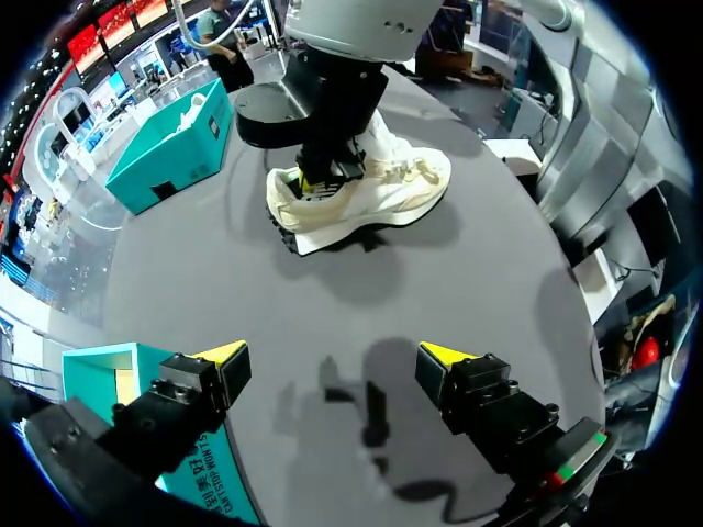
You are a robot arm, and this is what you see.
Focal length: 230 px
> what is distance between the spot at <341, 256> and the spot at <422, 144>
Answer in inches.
Estimated: 12.1 in.
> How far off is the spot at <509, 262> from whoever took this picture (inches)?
About 11.5 in from the camera.
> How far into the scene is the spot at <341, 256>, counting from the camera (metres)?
The depth is 0.325 m.
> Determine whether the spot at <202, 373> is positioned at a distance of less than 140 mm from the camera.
Yep
